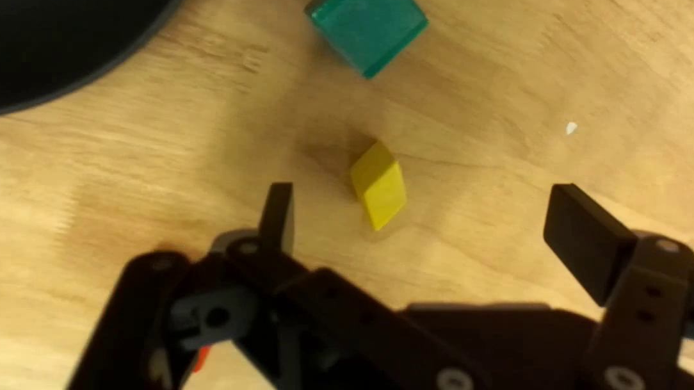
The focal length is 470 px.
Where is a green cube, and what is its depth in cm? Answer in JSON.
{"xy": [368, 17], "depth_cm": 17.4}
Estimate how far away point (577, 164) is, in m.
0.247
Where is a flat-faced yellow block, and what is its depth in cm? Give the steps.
Position in the image: (377, 177)
Endpoints: (364, 153), (395, 214)
Size in the image = √((395 - 364)² + (214 - 153)²) = 68 px
Physical size ≈ 3.1 cm
Depth = focal length · physical size / size in the image = 470 · 3.1 / 68 = 21.4 cm
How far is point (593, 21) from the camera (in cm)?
21.7
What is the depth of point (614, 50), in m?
0.225
